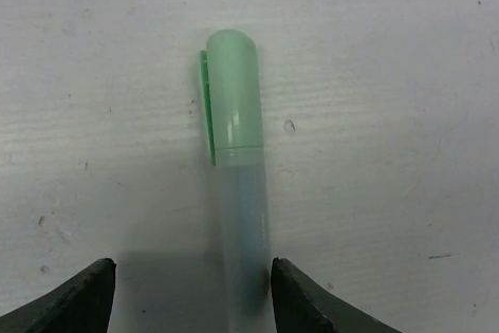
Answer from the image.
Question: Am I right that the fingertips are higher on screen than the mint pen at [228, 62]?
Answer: No.

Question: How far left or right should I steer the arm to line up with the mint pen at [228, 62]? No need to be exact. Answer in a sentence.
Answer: To be in line with the mint pen at [228, 62], the fingertips should slide 1 cm right.

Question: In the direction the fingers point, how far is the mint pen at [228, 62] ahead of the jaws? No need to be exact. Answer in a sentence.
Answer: In the gripper's forward direction, the gap from the tips to the mint pen at [228, 62] measures 5 cm.

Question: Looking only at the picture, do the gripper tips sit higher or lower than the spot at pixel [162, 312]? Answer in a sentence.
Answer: In the picture, the gripper tips appear higher than the spot at pixel [162, 312].

